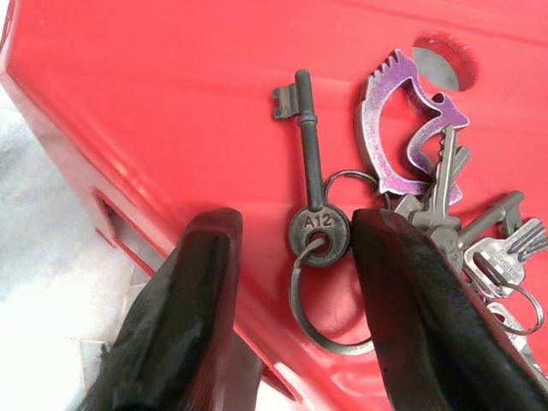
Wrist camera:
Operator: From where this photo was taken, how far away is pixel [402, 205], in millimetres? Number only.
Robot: 111
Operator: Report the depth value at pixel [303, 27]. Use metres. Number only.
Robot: 0.123
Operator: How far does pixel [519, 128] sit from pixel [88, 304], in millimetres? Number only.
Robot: 513
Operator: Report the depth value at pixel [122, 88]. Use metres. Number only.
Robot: 0.103
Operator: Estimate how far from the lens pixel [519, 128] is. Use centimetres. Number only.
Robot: 14.1
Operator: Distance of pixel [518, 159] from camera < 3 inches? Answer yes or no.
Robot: No
